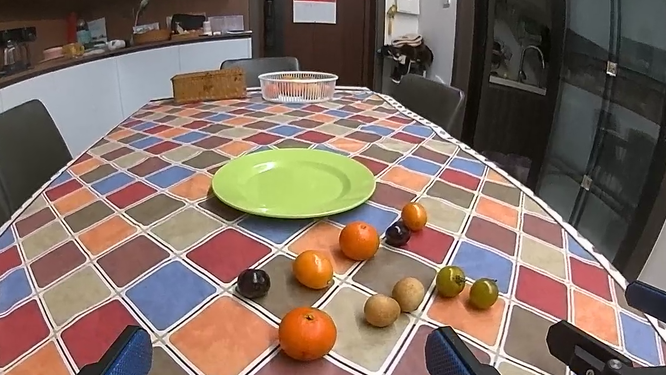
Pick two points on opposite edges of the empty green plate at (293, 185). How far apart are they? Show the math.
True size ≈ 22.3 cm
Edges: (211, 183), (376, 183)
Apparent size = 376 - 211 = 165 px
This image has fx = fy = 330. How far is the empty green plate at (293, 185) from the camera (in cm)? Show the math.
Depth = focal length × true size / apparent size = 330 × 22.3 / 165 = 44.6 cm
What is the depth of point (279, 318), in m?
0.269
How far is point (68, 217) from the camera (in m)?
0.416
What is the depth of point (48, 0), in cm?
130.8
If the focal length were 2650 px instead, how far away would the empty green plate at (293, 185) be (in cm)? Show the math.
Depth = focal length × true size / apparent size = 2650 × 22.3 / 165 = 358.2 cm
